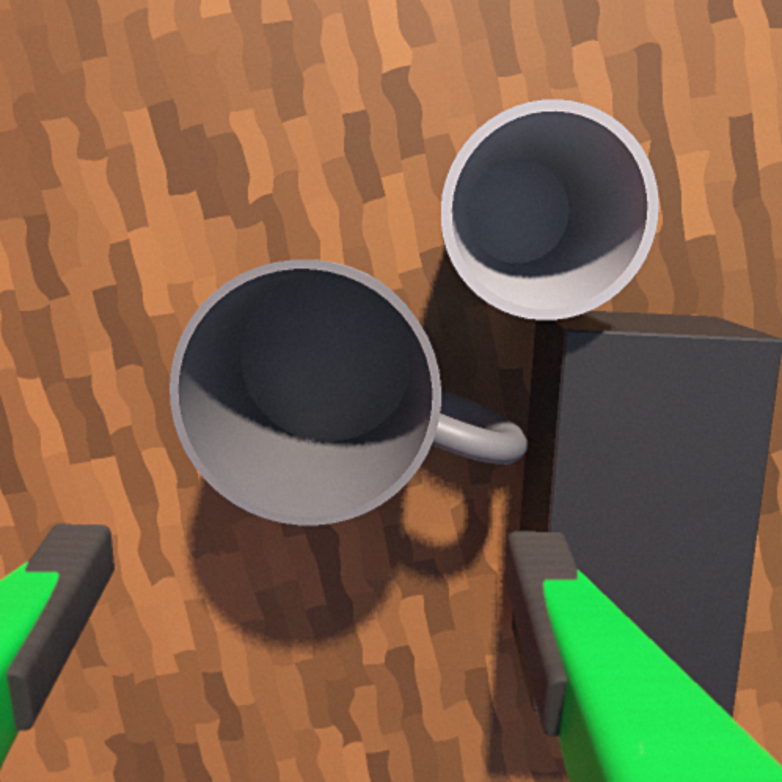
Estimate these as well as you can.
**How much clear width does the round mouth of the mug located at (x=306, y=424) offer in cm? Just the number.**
7.3

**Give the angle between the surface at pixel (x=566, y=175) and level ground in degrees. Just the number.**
79

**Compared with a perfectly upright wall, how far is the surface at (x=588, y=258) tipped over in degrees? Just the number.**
8

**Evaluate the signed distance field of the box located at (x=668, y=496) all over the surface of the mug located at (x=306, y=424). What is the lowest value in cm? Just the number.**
0.6

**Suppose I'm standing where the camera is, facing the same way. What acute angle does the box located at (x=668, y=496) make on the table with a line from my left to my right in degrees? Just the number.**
87

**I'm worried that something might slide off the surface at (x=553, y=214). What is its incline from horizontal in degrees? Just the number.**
0

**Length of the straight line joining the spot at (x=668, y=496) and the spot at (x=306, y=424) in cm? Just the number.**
12.8

